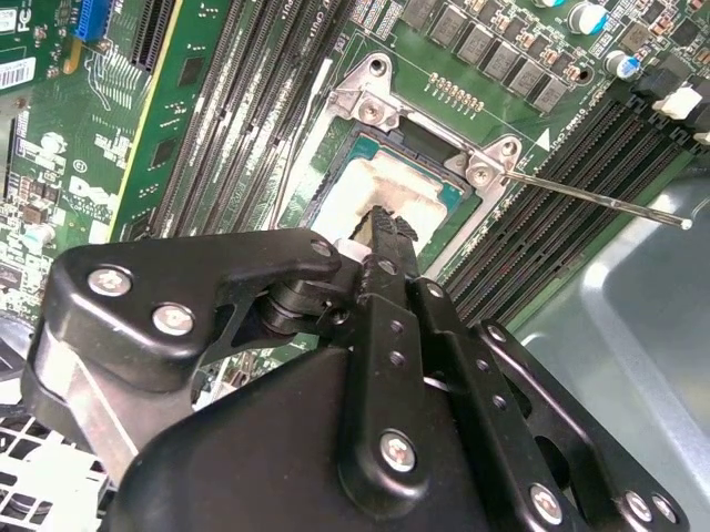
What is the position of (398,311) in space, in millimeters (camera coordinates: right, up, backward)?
(10, -11, -98)

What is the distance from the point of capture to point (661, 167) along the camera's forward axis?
16.0cm

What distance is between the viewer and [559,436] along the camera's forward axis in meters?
0.099

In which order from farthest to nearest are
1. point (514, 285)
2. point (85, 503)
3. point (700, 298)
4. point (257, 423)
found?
point (85, 503)
point (514, 285)
point (700, 298)
point (257, 423)

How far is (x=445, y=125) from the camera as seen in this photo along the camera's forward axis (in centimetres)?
15.6

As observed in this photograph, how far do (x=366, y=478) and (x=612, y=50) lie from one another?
15.3 centimetres

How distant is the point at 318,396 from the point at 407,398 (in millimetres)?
15

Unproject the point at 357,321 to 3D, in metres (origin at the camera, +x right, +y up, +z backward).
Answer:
(0.001, -0.012, -0.094)

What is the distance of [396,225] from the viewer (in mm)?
159

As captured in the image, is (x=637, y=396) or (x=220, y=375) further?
(x=220, y=375)

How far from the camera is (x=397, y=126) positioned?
0.511 ft

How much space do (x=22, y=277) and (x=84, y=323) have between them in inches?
7.04

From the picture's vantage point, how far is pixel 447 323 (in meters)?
0.113

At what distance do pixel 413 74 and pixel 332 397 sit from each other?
0.115 meters

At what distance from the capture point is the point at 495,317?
204 millimetres

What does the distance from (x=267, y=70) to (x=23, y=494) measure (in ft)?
0.785

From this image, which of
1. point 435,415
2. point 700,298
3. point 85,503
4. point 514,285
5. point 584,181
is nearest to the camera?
point 435,415

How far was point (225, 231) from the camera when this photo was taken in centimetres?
18.2

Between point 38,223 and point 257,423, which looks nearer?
point 257,423

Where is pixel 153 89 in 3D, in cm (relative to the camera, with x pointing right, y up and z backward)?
(-5.5, 4.9, -12.1)

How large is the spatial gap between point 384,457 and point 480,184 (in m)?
0.124

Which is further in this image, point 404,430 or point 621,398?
point 621,398

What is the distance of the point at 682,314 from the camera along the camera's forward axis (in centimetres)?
14.7
